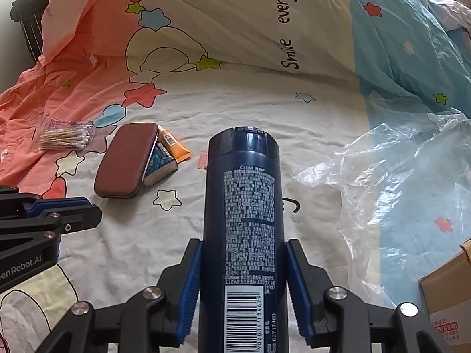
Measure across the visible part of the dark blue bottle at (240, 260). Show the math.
Real span ≈ 3.8 cm
Edge pixels: (201, 260), (286, 260)
Apparent span = 286 − 201 = 85 px
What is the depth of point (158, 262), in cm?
22.4
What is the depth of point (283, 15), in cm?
34.8
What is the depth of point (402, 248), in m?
0.234
